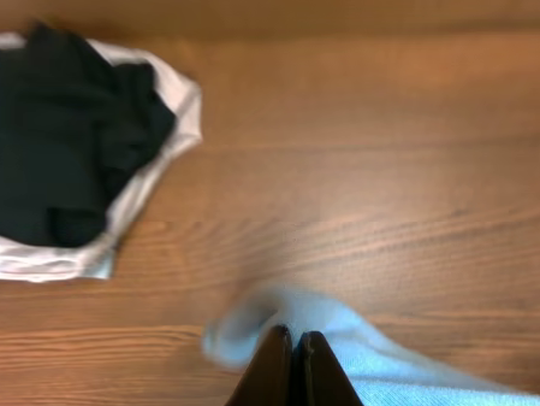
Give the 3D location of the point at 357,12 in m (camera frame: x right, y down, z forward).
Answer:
(0.111, -0.239, 0.486)

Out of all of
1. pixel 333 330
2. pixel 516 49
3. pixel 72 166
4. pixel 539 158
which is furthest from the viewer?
pixel 516 49

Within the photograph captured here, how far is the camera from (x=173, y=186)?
0.492 meters

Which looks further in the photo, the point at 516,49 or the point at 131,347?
the point at 516,49

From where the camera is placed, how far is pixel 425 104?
50.3cm

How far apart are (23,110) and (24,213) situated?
0.094 m

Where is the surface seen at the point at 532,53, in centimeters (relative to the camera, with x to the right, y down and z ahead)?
(36.2, -20.6, 51.2)

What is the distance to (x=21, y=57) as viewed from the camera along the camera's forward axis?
383mm

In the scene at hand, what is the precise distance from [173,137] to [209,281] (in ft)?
0.582

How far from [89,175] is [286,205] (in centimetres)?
21.9

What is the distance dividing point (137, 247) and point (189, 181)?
10.0cm

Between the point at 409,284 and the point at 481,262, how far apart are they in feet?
0.310

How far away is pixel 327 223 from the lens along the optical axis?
1.554 feet

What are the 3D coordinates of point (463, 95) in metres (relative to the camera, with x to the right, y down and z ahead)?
(0.258, -0.143, 0.503)

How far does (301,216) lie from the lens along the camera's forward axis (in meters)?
0.477

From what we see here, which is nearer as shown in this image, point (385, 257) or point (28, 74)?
point (28, 74)

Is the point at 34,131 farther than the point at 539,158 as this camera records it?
No

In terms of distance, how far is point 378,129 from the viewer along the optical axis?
498mm

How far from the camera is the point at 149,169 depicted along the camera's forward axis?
461mm

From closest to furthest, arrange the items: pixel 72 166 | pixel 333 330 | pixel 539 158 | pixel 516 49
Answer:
pixel 72 166 < pixel 333 330 < pixel 539 158 < pixel 516 49

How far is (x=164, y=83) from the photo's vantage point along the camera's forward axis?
18.48 inches

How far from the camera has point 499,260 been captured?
45.4cm

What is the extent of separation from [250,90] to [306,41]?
104 millimetres
